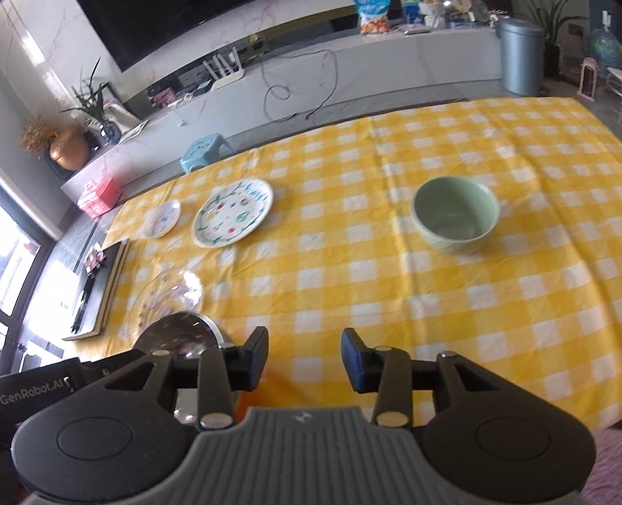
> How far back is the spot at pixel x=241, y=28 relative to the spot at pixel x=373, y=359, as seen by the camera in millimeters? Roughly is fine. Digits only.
1193
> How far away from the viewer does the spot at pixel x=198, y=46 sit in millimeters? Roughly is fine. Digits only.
1341
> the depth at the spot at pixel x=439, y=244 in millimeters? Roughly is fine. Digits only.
275
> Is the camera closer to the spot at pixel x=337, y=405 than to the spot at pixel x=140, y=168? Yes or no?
Yes.
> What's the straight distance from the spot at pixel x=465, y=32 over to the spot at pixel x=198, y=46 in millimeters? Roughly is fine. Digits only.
1456
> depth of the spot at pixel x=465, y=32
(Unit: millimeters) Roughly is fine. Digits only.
1058
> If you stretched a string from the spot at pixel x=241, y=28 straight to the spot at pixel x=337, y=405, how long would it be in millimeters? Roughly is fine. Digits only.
1781
